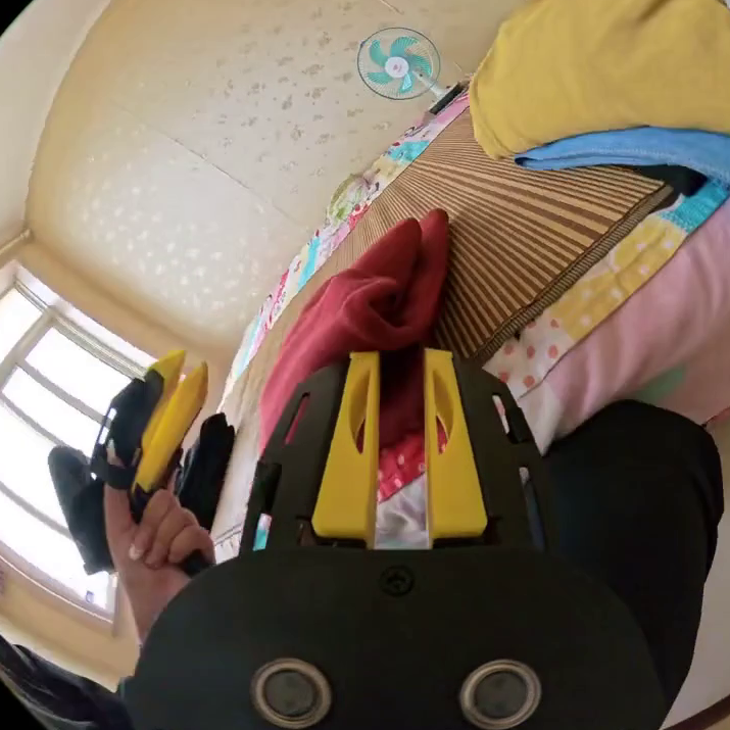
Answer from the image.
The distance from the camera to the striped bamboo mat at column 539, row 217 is 266 millimetres.
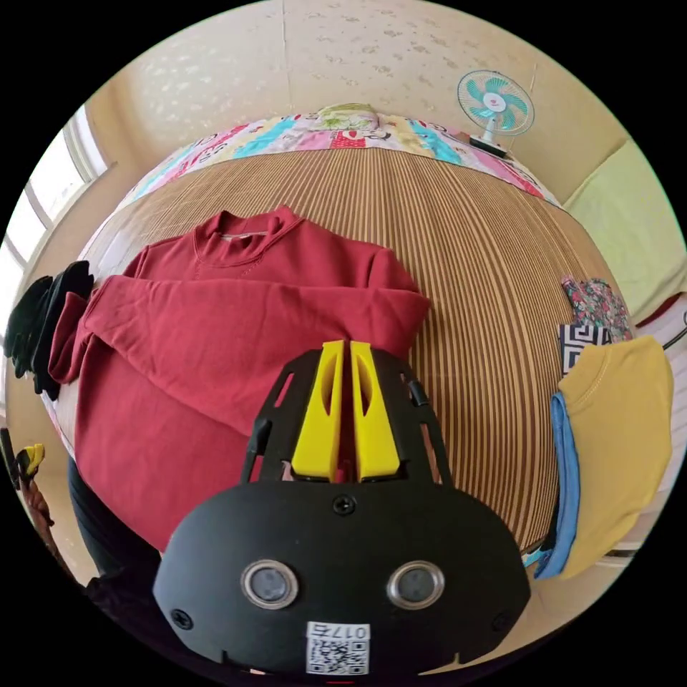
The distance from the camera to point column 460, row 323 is 232 millimetres.
